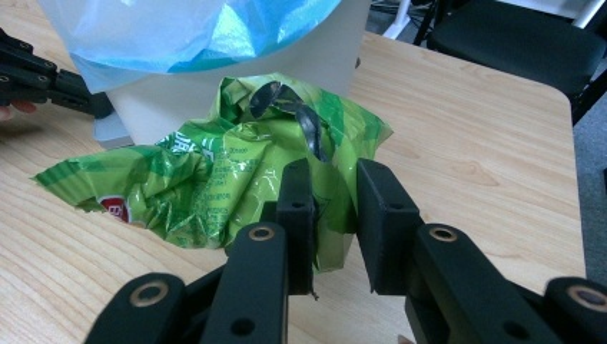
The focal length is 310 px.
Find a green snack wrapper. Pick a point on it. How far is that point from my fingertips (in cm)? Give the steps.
Where the fingertips would meet: at (327, 190), depth: about 11.2 cm
Green snack wrapper: at (188, 187), depth: about 10.7 cm
Forward = object depth - fingertip depth = 10.7 - 11.2 = -0.5 cm
Right of the fingertips: about -4.8 cm
Down from the fingertips: about -0.1 cm
Distance = sqrt(forward^2 + right^2 + down^2) = sqrt((-0.5)^2 + (-4.8)^2 + (-0.1)^2) = 4.8 cm
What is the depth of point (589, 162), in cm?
112.8
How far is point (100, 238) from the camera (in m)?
0.207
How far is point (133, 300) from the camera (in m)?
0.055
